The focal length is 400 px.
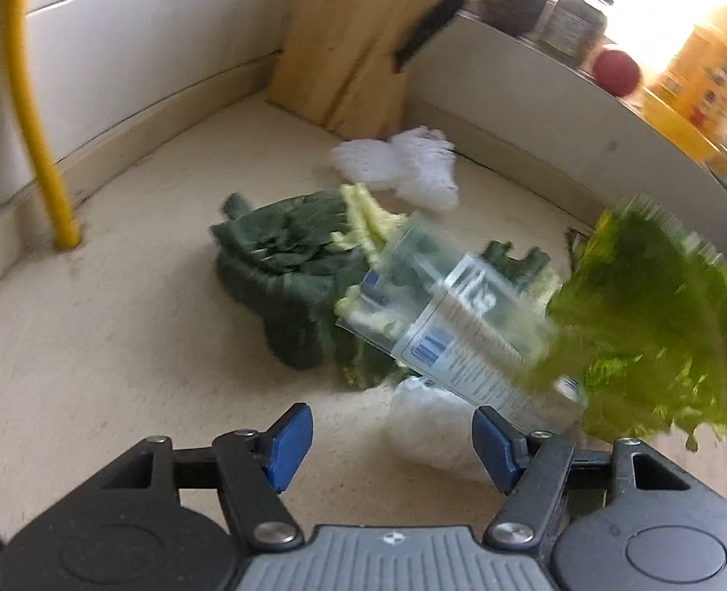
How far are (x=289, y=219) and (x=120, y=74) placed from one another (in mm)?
215

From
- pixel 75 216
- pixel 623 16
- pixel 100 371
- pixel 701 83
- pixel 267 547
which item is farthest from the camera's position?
pixel 623 16

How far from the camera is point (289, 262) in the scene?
20.5 centimetres

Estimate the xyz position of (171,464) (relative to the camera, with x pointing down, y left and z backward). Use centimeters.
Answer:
(3.8, 4.5, -7.9)

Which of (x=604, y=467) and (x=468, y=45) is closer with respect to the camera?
(x=604, y=467)

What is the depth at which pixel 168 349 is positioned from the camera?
0.217 meters

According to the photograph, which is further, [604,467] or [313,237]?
[313,237]

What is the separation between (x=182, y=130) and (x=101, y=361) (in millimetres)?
260

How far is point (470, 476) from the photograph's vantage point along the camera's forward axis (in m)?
0.205

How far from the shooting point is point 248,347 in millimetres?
235

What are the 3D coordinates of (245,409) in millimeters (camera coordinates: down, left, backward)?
(62, 66, -209)

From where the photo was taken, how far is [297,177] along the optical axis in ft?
1.169

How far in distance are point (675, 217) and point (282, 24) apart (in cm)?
59.6

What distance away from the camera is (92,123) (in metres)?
0.249

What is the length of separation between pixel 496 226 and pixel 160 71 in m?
0.370

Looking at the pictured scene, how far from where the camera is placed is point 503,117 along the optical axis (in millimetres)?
448

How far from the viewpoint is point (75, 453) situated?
160mm

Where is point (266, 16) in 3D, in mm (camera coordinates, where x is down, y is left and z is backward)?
(-340, 124, -395)

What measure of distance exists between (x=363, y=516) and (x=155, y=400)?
12.8 cm

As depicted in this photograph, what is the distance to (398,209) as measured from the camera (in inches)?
14.32

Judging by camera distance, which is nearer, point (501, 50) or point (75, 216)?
point (75, 216)

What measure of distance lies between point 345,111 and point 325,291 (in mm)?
285

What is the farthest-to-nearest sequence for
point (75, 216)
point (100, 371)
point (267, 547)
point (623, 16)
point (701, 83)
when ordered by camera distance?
point (623, 16) > point (701, 83) > point (75, 216) > point (100, 371) > point (267, 547)
